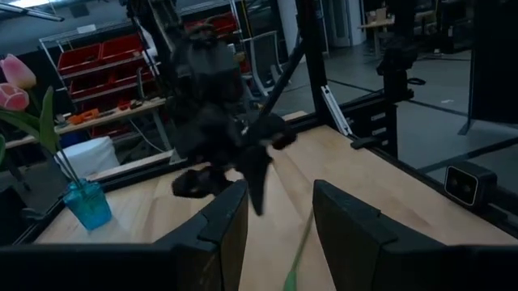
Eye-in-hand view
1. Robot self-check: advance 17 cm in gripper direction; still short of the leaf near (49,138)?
Yes.
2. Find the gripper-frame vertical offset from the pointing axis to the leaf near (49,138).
Down 6.4 cm.
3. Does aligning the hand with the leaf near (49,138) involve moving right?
No.
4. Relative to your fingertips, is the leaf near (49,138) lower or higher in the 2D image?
Higher.
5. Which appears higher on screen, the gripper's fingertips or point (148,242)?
The gripper's fingertips.
